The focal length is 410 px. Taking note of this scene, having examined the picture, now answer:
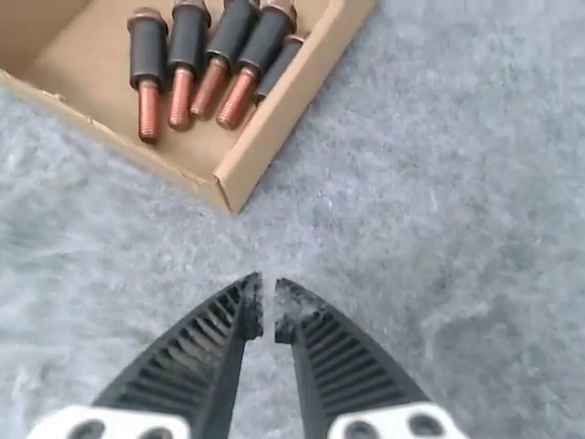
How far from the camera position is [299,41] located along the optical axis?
215 millimetres

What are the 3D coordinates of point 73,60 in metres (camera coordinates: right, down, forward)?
(-0.130, -0.091, 0.235)

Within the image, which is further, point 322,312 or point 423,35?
point 423,35

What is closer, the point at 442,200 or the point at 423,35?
the point at 442,200

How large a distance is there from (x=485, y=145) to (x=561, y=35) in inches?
3.65

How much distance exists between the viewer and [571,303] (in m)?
0.177

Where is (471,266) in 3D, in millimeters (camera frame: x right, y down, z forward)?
(76, 21, 185)

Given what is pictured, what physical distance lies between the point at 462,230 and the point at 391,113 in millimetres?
71

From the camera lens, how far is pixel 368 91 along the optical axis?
224 millimetres

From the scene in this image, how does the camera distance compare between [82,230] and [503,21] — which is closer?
[82,230]

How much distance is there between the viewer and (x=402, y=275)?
18.5 centimetres

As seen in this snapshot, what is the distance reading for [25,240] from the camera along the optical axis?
197 mm

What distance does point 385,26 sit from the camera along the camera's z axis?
0.241 meters

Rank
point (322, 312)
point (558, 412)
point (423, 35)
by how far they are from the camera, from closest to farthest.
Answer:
point (322, 312), point (558, 412), point (423, 35)

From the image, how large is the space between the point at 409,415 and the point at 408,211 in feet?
0.427

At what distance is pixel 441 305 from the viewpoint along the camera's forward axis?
17.9 cm

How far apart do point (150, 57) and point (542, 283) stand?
0.216 m

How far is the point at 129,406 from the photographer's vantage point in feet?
0.258

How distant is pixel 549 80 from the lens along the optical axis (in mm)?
223

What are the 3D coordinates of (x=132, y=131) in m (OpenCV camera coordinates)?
(-0.089, -0.047, 0.218)

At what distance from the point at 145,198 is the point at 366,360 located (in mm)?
148

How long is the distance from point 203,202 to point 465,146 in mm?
134

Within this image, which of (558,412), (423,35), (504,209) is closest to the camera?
(558,412)
